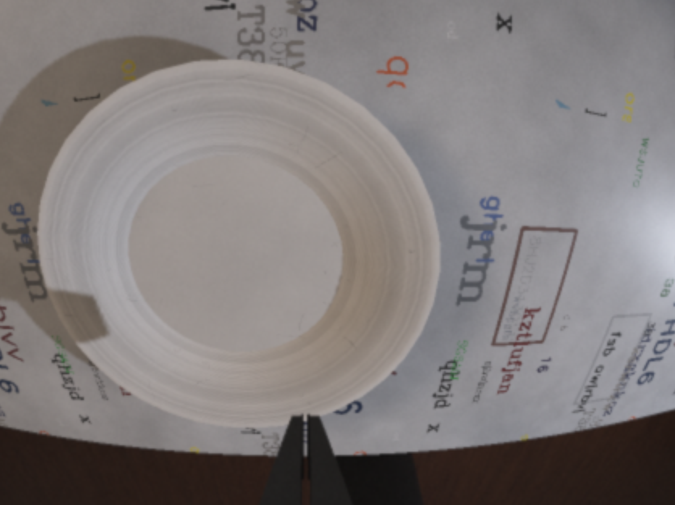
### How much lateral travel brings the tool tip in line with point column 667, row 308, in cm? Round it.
20 cm right

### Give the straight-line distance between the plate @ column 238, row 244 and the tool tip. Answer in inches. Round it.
3 in

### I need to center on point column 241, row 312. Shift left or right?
left

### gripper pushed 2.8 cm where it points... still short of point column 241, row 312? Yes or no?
yes

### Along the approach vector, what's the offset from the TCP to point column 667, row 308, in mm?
54 mm

